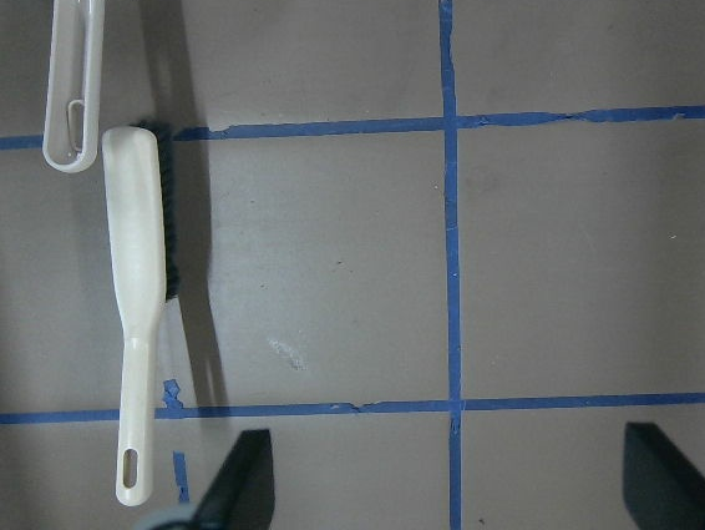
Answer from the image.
[request] To aim at the dustpan handle at (79, 11), where should the TCP go, across and up or down?
1) 23.0cm to the left and 17.9cm up
2) 23.0cm to the right and 17.9cm down
3) 23.0cm to the right and 17.9cm up
4) 23.0cm to the left and 17.9cm down
[reply] 1) 23.0cm to the left and 17.9cm up
[request] How far forward is the dustpan handle at (79, 11), measured from the fingertips along where the gripper points?
1) 24.9cm
2) 47.9cm
3) 12.9cm
[reply] 1) 24.9cm
